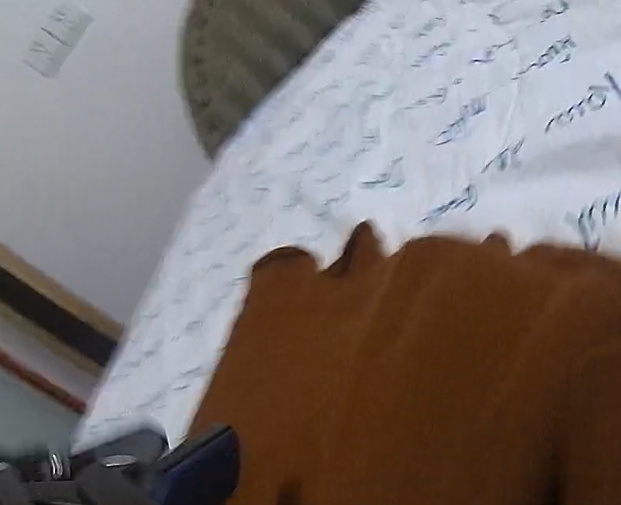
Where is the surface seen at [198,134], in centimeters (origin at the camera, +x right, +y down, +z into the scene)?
(-26.3, -26.9, 133.4)

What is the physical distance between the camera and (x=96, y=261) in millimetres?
1429

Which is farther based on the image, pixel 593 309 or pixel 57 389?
pixel 57 389

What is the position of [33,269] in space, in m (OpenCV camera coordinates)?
(-0.616, 0.027, 1.214)

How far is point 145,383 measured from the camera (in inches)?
21.42

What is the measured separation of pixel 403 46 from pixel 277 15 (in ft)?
2.803

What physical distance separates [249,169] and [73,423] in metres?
1.125

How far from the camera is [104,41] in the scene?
127.6 cm

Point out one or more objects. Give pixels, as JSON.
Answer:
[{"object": "rust-brown knit garment", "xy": [478, 389]}]

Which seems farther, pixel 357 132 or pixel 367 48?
pixel 367 48

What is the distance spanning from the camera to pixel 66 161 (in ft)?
4.415

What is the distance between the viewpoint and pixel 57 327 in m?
1.208

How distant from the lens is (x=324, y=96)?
2.025 feet

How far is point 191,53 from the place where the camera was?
1271 mm

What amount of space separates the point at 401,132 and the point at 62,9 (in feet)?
3.901

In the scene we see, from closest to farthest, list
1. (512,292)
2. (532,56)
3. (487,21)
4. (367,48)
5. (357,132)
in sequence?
(512,292) → (532,56) → (487,21) → (357,132) → (367,48)

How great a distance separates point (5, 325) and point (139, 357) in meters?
1.037

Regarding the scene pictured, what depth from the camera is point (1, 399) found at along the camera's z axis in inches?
53.19
